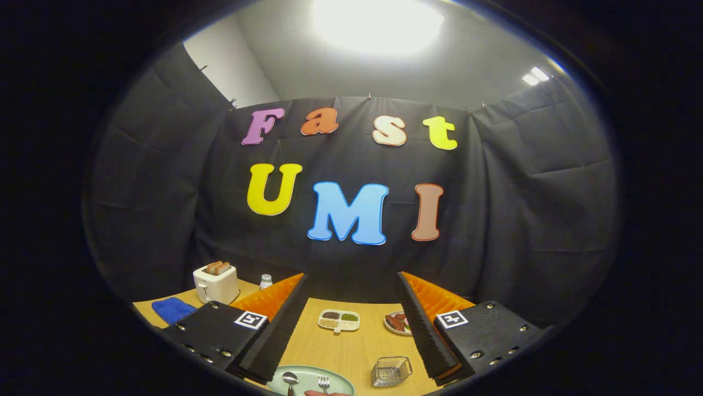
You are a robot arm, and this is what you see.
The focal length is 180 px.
deeper of point 245,135 and point 491,225	point 245,135
estimated 3D distance, point 297,126 to point 491,225 (mm)	1110
Euclidean point 271,256–point 489,141 (mm)	1283
point 297,126 distance from lens (mm)	826
